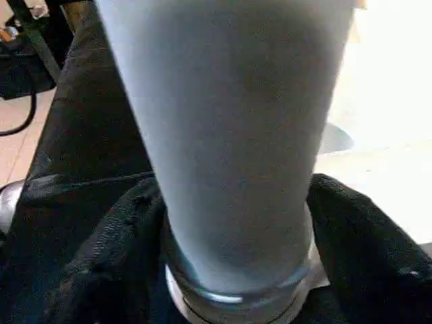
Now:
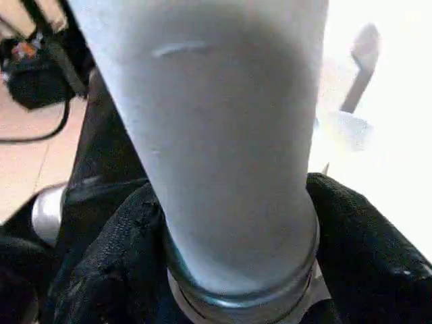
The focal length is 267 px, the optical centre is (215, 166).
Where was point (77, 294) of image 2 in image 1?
on the gripper
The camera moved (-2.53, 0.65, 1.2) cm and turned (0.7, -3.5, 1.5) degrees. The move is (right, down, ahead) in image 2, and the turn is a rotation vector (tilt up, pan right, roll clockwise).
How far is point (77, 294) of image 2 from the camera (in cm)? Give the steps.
Match in image 1: it moves with the camera, so can't triangulate
Depth ≈ 5.9 cm
